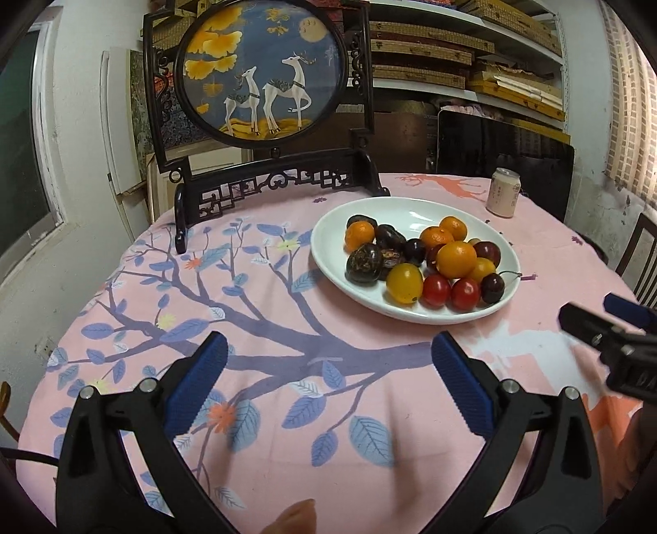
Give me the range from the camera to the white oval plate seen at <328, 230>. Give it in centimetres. ~32.0 centimetres
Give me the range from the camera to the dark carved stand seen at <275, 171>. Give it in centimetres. ~42.4 centimetres
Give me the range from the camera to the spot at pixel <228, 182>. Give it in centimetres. ~40.1 centimetres
